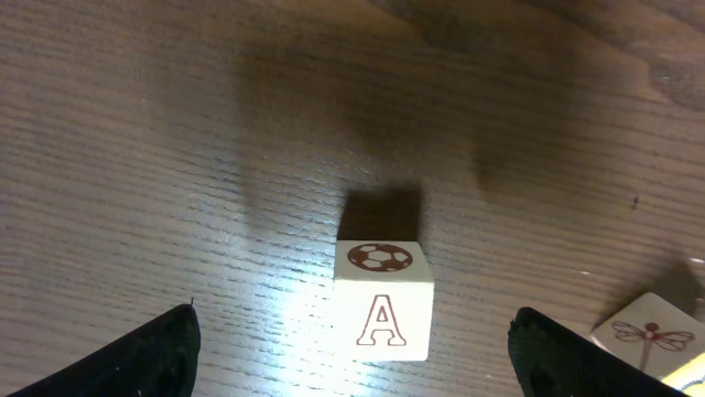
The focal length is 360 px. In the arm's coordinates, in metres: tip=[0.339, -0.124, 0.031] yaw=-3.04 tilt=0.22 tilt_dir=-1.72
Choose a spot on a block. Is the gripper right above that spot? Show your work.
Block: at (382, 281)
Where the gripper would land: (350, 306)
Offset right in the image ≈ 0.009 m
Offset up in the image ≈ 0.007 m
Image right, in the arm's axes = (cos(yaw), sin(yaw)) = (cos(-3.04), sin(-3.04)) = (-0.995, -0.101)
Image up, in the arm's axes = (-sin(yaw), cos(yaw)) = (0.101, -0.995)
Move = offset right · image right + offset up · image up = 0.009 · (-0.995, -0.101) + 0.007 · (0.101, -0.995) = (-0.008, -0.008) m
Target = tip + move = (0.339, -0.124) + (-0.008, -0.008) = (0.331, -0.132) m
Length of the move = √((-0.008)² + (-0.008)²) = 0.011 m
Lined up (within 0.02 m)? 0.011 < 0.02, so yes
